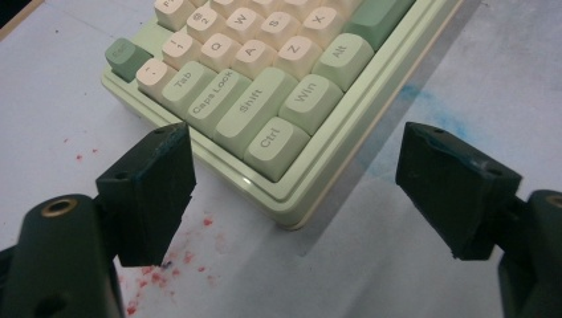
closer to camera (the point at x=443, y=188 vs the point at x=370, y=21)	The point at x=443, y=188.
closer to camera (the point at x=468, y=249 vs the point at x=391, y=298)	The point at x=468, y=249.
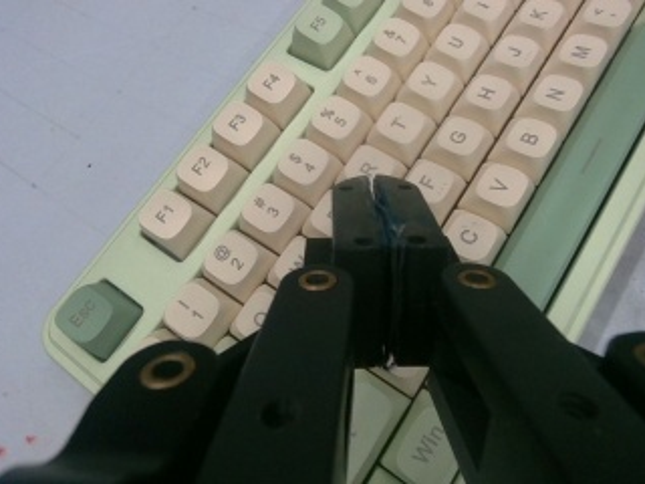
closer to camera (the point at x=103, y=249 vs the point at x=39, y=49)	The point at x=103, y=249.
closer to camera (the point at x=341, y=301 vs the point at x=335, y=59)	The point at x=341, y=301.
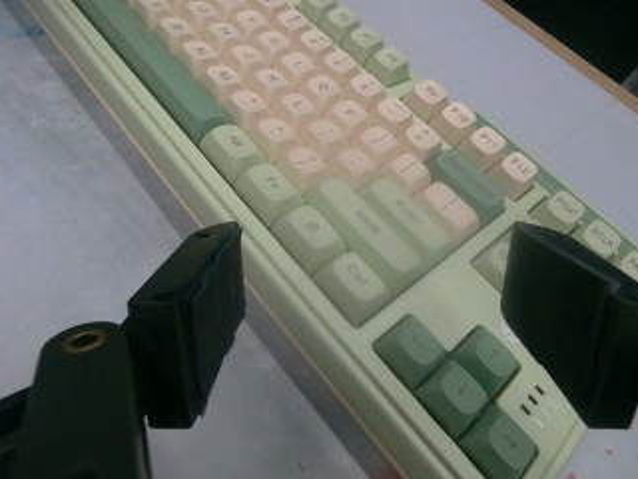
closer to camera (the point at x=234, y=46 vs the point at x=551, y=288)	The point at x=551, y=288.
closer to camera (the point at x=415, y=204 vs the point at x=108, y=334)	The point at x=108, y=334.
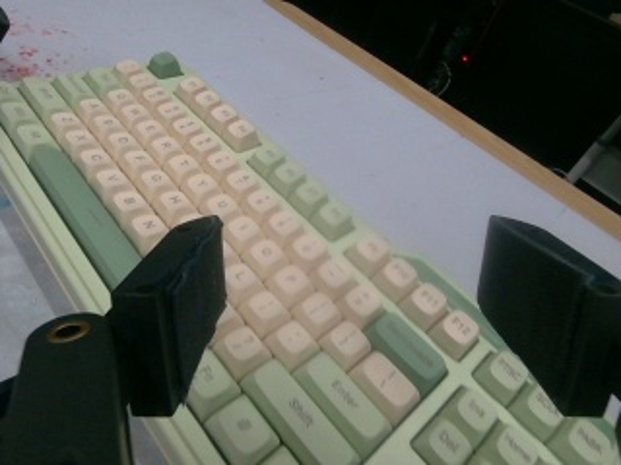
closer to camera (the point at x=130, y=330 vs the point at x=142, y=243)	The point at x=130, y=330.
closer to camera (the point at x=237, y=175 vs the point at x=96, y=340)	The point at x=96, y=340.
